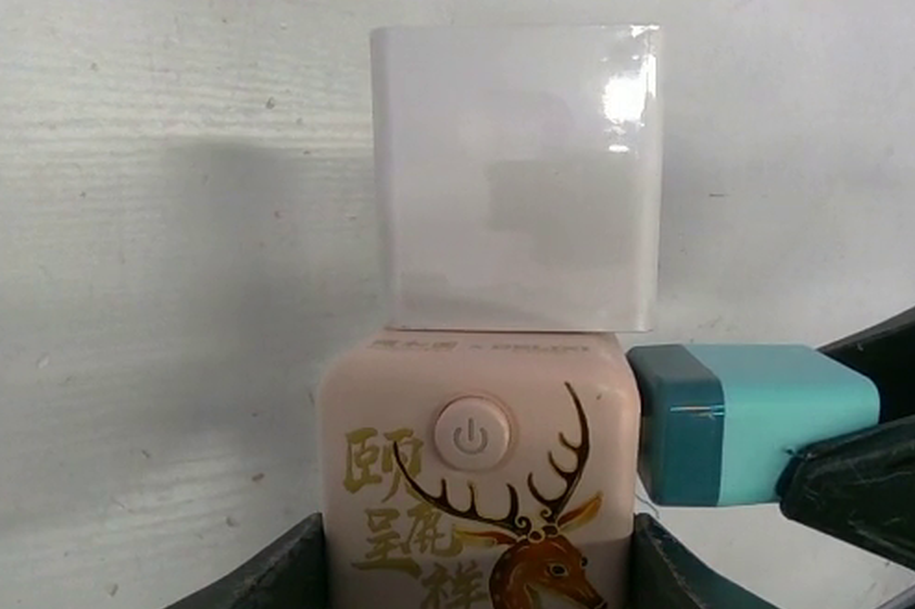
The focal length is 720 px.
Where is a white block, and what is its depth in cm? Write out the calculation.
Position in the image: (521, 147)
Edge pixels: (517, 28), (517, 328)
Size in the image = 328 - 28 = 300 px
Real size ≈ 5.2 cm
Distance from the camera = focal length * real size / size in the image = 720 * 5.2 / 300 = 12.5 cm
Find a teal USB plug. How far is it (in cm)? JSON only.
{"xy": [732, 411], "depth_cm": 13.5}
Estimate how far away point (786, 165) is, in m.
0.346
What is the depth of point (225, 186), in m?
0.203
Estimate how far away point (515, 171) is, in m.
0.130
